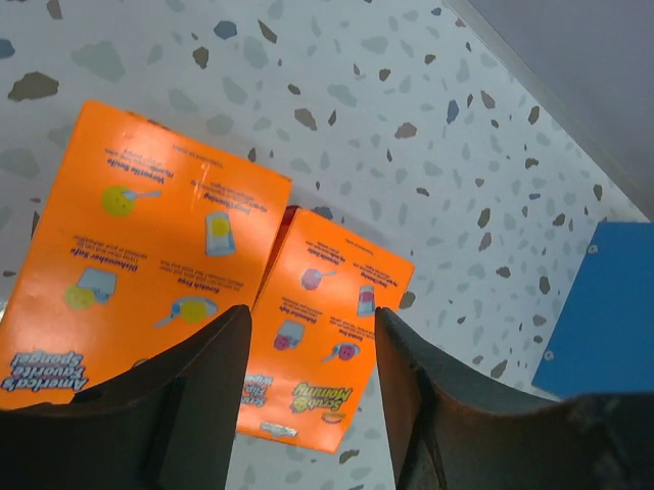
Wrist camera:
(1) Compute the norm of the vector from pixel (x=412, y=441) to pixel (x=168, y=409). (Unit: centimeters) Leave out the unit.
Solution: 5.1
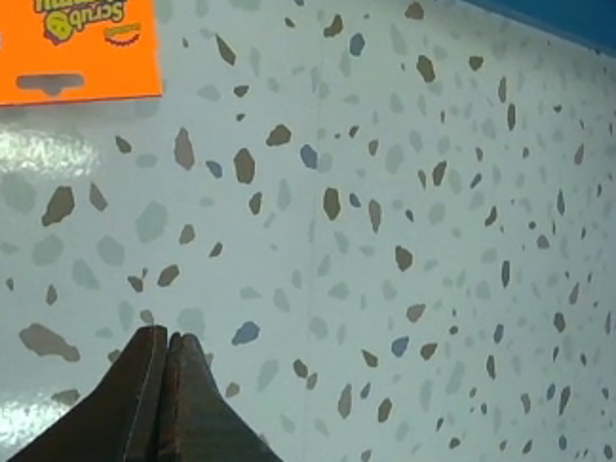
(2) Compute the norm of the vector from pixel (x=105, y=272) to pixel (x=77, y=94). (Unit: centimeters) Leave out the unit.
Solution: 9.2
